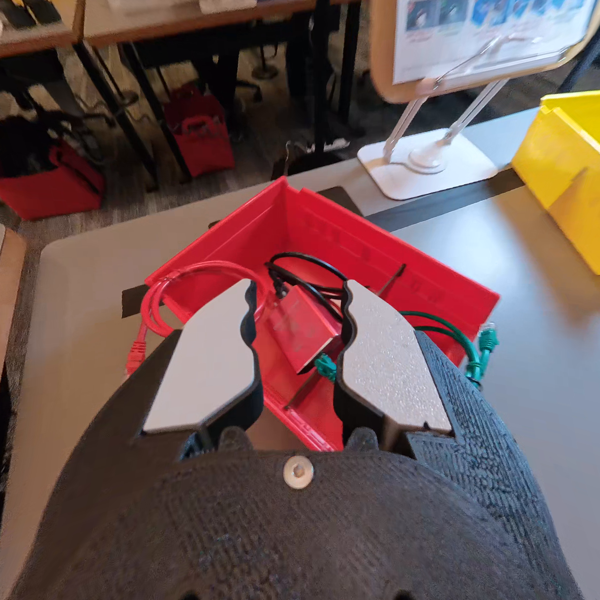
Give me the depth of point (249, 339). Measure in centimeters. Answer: 10.3 cm.
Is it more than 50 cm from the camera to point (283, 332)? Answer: No.
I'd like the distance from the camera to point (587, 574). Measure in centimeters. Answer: 21.8 cm.
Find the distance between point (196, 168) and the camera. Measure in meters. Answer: 1.577 m.
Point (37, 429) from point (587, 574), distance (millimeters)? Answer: 562 mm.
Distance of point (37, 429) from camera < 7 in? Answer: No.
